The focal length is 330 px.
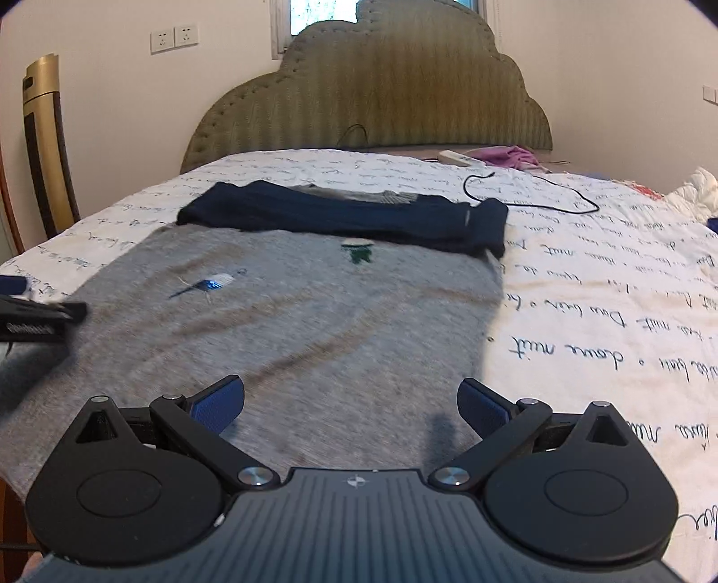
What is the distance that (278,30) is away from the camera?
909mm

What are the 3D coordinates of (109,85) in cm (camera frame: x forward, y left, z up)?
(71.4, 81.7, 71.5)

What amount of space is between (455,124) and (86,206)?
158.1cm

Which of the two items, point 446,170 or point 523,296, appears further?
point 446,170

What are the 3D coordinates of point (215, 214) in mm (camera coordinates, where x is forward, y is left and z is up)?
(405, 183, 113)

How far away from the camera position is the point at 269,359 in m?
0.196

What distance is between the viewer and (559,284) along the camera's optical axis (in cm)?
27.9

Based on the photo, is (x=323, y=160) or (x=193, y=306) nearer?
(x=193, y=306)

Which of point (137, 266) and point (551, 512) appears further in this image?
point (137, 266)

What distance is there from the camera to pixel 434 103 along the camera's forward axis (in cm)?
127.6

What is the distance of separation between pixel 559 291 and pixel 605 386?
0.123m

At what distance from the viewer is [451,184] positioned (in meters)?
0.592

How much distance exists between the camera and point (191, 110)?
2.991ft

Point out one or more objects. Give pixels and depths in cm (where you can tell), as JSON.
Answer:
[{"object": "olive headboard", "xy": [372, 94], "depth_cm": 113.9}, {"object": "air conditioner", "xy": [45, 148]}, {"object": "grey sweater", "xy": [314, 323], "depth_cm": 22.8}, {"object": "power strip", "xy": [455, 157], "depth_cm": 99.4}, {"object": "black cable", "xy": [554, 208]}]

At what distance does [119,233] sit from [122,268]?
0.526 ft

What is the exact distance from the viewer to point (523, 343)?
0.212 m

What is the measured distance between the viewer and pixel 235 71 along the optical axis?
0.916 metres

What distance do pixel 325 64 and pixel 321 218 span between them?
3.213 ft
